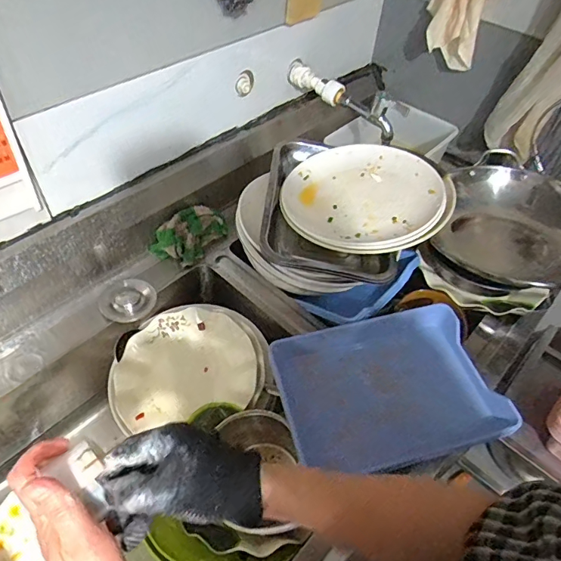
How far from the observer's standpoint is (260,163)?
803 mm

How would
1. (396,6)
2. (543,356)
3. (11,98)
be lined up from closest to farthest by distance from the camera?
1. (11,98)
2. (396,6)
3. (543,356)

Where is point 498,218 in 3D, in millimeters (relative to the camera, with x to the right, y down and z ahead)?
(428, -121, 869)

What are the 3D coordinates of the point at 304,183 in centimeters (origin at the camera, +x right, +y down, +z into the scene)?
(4.2, -17.0, 77.7)

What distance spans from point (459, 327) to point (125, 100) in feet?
2.018

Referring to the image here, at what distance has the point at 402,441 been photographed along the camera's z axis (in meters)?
0.562

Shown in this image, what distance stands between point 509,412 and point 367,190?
0.402 m

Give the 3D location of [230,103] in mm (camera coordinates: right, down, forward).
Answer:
(-91, -326, 818)

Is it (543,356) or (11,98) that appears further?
(543,356)

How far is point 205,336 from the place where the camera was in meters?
0.719

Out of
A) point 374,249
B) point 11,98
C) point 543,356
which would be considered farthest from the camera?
point 543,356

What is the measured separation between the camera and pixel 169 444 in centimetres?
34.6

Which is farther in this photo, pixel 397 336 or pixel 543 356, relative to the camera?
pixel 543 356

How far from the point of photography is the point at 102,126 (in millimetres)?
661

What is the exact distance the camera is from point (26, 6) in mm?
497

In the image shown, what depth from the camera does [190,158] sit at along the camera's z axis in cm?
80.8

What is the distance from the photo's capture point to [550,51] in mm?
600

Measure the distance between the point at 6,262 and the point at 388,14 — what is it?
0.983 m

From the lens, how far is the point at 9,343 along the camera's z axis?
0.650 meters

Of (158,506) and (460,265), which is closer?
(158,506)

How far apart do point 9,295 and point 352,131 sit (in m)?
0.742

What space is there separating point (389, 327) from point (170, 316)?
35.2cm

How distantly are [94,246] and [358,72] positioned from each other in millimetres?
794
